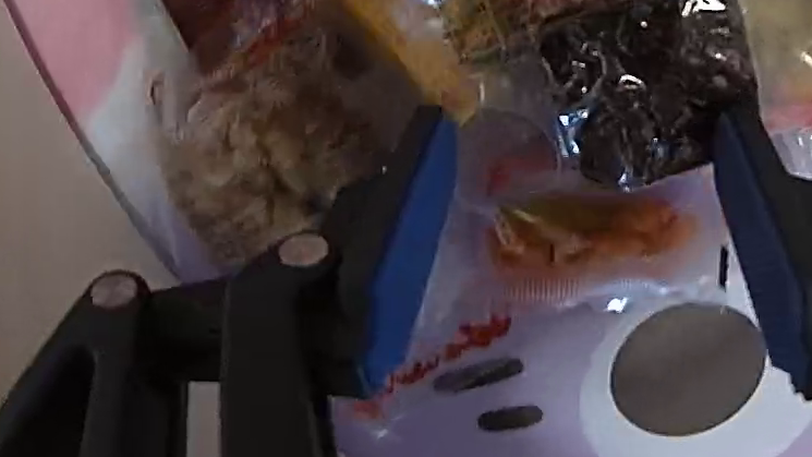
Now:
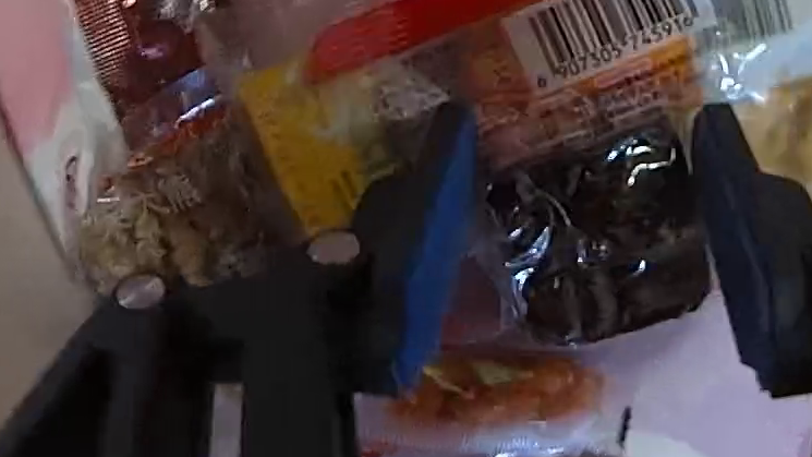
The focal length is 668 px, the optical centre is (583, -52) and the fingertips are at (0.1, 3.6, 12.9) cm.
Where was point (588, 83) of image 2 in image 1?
out of view
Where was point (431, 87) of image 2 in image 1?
out of view
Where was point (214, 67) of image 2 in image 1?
out of view
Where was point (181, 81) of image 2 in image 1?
out of view
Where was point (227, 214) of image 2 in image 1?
[320, 110]
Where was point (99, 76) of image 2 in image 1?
[164, 5]
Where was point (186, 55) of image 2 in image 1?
out of view
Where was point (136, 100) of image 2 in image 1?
[204, 23]
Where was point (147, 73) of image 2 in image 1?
out of view
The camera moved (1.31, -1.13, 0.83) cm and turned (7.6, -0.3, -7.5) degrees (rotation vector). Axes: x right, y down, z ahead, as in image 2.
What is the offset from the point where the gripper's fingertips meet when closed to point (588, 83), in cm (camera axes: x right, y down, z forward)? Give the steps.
Same point in image 1: out of view, so can't triangulate
Depth ≈ 11.3 cm
Right of the camera = (x − centre x) × depth / focal length = (588 − 583) × 11.3 / 668 = 0.1 cm
Down from the camera = (y − centre y) × depth / focal length = (83 − (-52)) × 11.3 / 668 = 2.3 cm
Offset = (right, down, depth) − fingertips = (0.1, 2.3, 11.3) − (0.1, 3.6, 12.9) = (0.0, -1.3, -1.6) cm
Between the fingers? maybe
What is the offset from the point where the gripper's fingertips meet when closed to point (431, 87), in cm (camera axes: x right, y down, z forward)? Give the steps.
Same point in image 1: out of view, so can't triangulate
Depth ≈ 11.4 cm
Right of the camera ≈ -2.7 cm
Down from the camera ≈ 2.5 cm
Offset = (right, down, depth) − fingertips = (-2.7, 2.5, 11.4) − (0.1, 3.6, 12.9) = (-2.8, -1.1, -1.5) cm
Between the fingers? maybe
